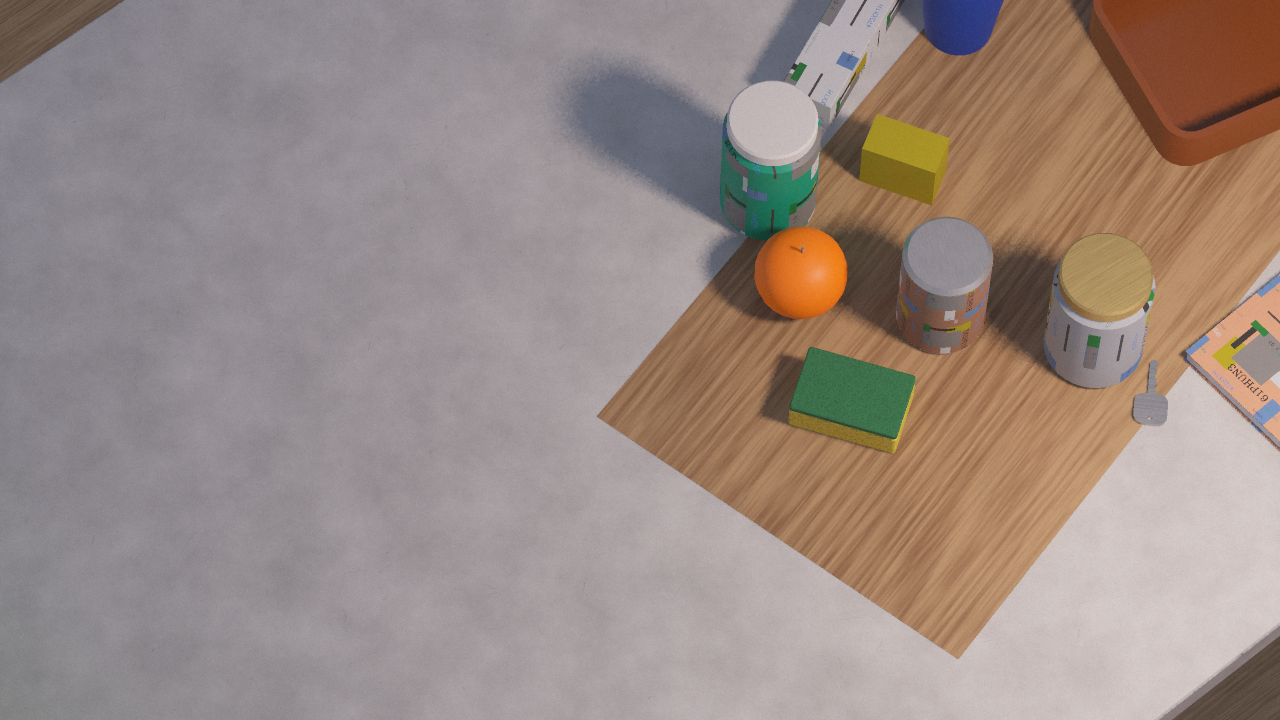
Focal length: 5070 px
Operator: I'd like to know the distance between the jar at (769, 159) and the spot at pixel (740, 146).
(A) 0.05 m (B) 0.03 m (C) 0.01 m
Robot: B
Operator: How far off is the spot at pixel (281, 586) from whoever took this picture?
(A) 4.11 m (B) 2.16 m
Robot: A
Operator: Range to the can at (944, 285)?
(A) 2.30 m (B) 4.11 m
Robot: B
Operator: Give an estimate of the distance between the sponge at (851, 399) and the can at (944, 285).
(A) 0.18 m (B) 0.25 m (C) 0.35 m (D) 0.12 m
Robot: D
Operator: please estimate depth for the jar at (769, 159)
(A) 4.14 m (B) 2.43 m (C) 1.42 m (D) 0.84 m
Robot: A
